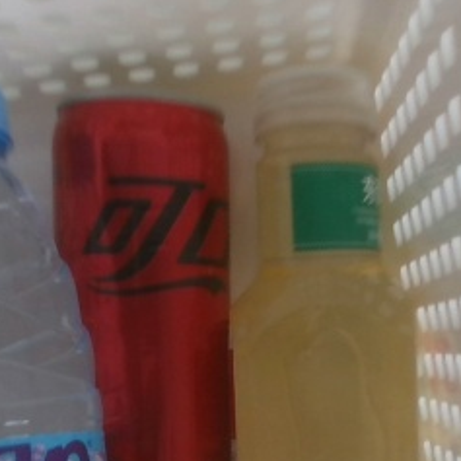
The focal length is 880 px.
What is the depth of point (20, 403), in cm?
23.0
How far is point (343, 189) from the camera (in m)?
0.264
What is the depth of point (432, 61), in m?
0.235
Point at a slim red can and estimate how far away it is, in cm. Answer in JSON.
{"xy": [141, 166], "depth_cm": 26.4}
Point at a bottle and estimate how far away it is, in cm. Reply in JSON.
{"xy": [321, 321], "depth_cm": 25.8}
